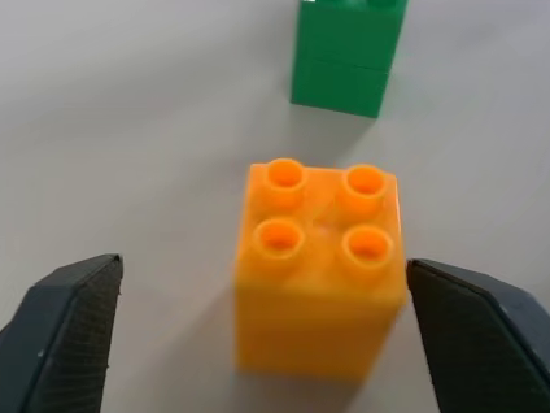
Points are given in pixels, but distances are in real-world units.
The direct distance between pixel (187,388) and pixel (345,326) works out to 4.1 cm.
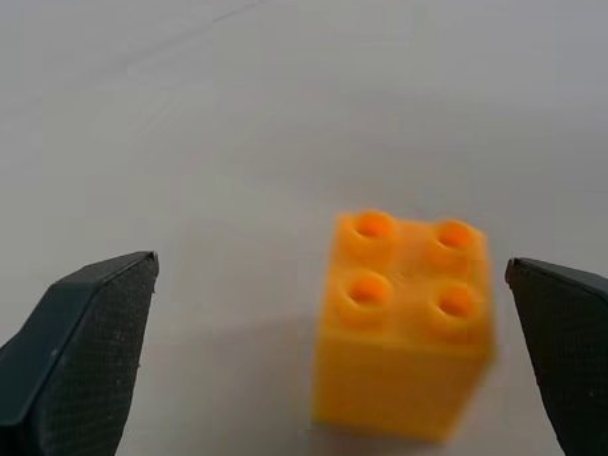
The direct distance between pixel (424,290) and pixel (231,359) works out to 4.9 cm.
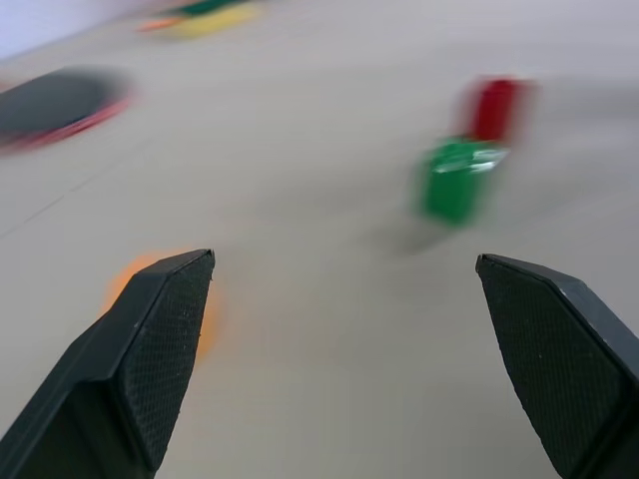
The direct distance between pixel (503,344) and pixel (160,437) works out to 7.4 cm.
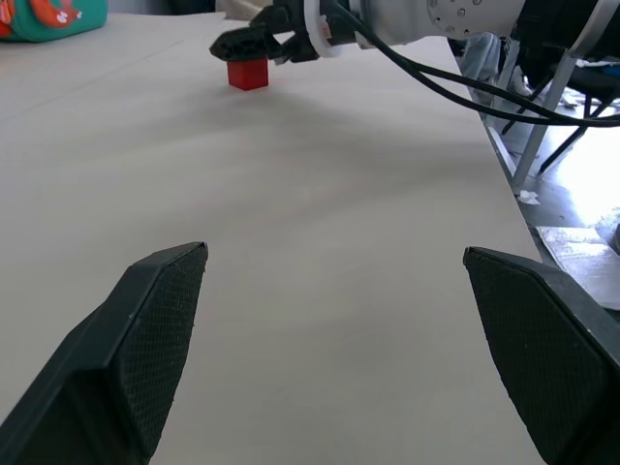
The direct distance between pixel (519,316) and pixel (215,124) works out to 28.2 cm.
